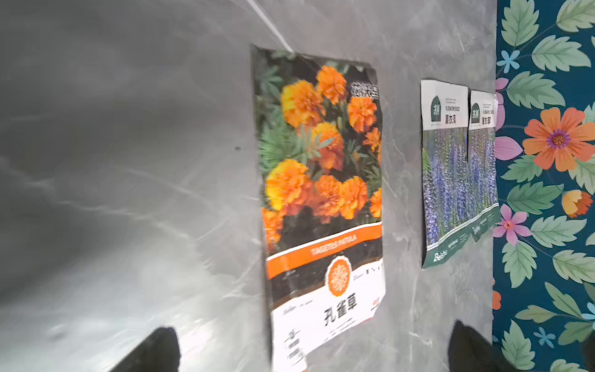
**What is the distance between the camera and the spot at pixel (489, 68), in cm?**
39.6

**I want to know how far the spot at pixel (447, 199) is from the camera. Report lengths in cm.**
32.3

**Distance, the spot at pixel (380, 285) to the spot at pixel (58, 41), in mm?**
238

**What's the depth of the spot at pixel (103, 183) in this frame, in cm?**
12.4

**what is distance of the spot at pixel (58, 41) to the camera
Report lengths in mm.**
111

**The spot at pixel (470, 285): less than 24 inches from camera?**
yes

